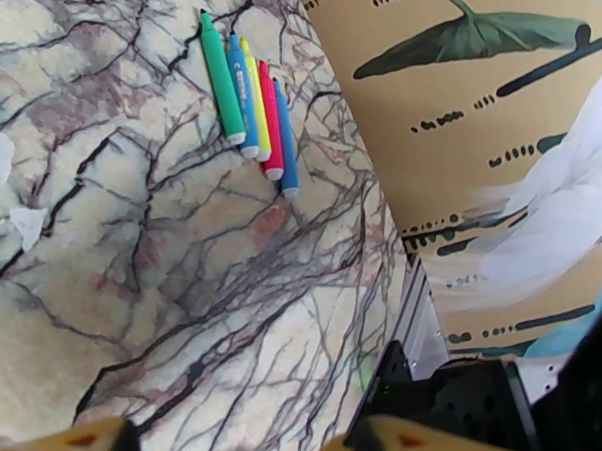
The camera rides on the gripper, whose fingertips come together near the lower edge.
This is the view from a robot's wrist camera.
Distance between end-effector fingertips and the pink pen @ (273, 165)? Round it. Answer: Approx. 33cm
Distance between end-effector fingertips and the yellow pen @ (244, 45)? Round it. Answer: Approx. 39cm
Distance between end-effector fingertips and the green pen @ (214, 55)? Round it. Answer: Approx. 34cm
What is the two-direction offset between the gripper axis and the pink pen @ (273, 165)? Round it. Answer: Right 4cm and down 8cm
